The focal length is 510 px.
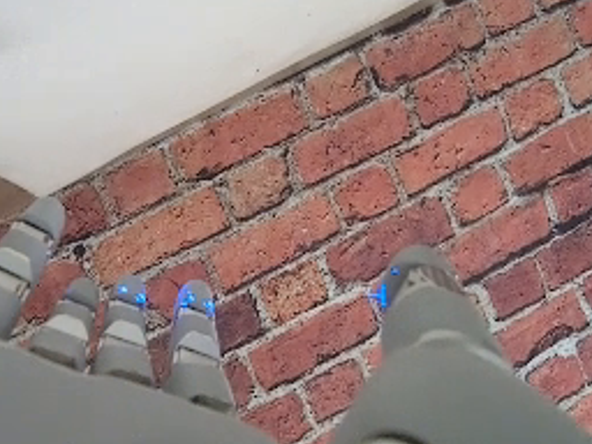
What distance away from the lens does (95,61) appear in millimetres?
289

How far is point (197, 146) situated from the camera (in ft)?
2.180

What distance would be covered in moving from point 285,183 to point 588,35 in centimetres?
51.1

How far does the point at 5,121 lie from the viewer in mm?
289

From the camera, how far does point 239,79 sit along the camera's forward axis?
0.505 m

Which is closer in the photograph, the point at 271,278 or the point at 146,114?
the point at 146,114

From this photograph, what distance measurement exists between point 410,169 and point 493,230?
14.6cm

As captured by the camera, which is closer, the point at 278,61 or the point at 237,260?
the point at 278,61

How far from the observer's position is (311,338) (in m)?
0.697

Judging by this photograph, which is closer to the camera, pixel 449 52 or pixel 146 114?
pixel 146 114

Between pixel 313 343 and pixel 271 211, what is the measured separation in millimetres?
171

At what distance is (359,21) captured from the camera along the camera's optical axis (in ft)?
1.829

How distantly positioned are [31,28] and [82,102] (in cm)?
11.6

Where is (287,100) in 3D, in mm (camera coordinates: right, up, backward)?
(-17, 149, -713)

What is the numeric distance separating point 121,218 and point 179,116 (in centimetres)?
17.7

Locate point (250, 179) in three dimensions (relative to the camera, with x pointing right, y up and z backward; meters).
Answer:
(-0.064, 0.052, -0.686)

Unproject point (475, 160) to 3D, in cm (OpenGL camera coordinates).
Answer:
(23.9, 7.7, -80.5)

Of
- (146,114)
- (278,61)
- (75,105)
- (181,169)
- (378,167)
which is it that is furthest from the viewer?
(378,167)

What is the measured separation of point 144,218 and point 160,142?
3.72 inches

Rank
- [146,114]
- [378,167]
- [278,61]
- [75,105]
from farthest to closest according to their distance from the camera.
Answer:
[378,167] → [278,61] → [146,114] → [75,105]

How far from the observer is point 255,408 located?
0.663 meters

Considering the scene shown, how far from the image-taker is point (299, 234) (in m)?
0.703

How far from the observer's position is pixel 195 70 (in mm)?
404
